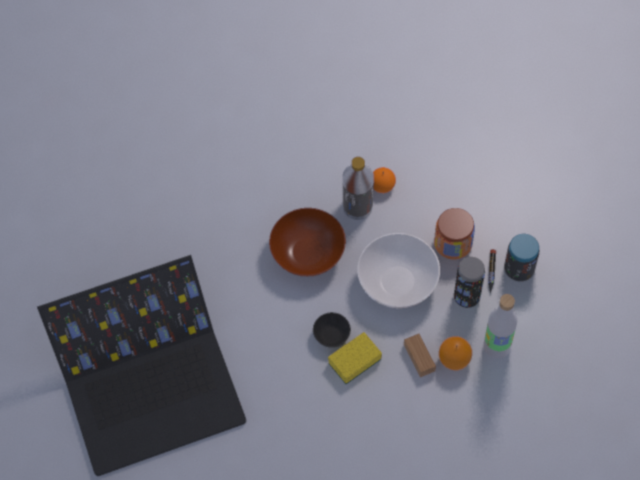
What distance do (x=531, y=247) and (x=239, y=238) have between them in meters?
0.66

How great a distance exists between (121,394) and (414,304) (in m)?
0.66

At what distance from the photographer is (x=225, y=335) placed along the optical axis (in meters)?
3.15

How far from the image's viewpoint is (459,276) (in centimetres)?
306.2

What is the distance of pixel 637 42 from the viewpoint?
3.48 meters

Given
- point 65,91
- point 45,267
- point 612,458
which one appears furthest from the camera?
point 65,91

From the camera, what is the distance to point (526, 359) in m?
3.11

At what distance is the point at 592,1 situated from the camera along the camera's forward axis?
139.49 inches

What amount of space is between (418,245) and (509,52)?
1.960 feet

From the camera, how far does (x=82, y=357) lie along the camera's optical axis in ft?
10.06

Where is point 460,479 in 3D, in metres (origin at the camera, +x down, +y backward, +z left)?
(0.498, -2.985, -0.292)

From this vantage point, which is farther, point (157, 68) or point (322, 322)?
point (157, 68)

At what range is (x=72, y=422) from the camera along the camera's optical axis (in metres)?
3.06

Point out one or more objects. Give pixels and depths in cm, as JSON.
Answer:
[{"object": "jar", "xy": [469, 282], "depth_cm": 305.4}]

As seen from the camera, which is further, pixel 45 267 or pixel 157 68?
pixel 157 68

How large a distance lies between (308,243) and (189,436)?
0.52 meters

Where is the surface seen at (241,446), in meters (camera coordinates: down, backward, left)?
(0.435, -3.027, 0.165)

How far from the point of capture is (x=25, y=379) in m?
3.11
